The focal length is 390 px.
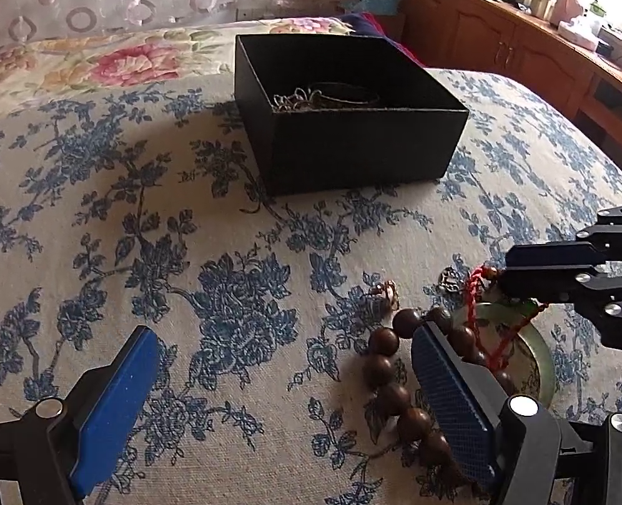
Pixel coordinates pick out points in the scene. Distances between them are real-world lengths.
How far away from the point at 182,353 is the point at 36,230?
0.399ft

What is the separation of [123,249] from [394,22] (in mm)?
1944

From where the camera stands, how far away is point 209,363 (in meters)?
0.154

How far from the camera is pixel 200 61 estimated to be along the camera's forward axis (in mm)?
970

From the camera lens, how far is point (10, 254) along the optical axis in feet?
0.555

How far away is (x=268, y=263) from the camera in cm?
19.3

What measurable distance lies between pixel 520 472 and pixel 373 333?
11.1cm

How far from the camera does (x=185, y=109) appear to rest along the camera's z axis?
0.280 metres

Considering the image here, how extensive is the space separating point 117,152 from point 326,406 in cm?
21.0

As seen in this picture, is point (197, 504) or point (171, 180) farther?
point (171, 180)

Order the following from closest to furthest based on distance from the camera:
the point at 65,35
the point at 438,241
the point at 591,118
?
the point at 438,241 → the point at 591,118 → the point at 65,35

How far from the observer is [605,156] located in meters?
0.348

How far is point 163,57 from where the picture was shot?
3.202 ft

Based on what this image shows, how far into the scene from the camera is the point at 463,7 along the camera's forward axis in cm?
134.2

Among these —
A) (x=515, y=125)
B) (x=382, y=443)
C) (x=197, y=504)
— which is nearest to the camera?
(x=197, y=504)

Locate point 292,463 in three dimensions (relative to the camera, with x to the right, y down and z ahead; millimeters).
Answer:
(-6, 82, 133)

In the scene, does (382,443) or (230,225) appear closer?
(382,443)

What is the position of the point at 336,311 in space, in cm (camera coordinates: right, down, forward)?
(1.2, 2.8, 18.1)

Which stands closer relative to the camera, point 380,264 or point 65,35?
point 380,264

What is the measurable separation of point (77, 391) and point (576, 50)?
150.6cm

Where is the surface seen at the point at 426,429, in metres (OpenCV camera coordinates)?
(0.047, 0.071, 0.138)

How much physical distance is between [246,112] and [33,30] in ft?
6.566

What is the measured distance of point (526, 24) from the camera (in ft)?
3.615
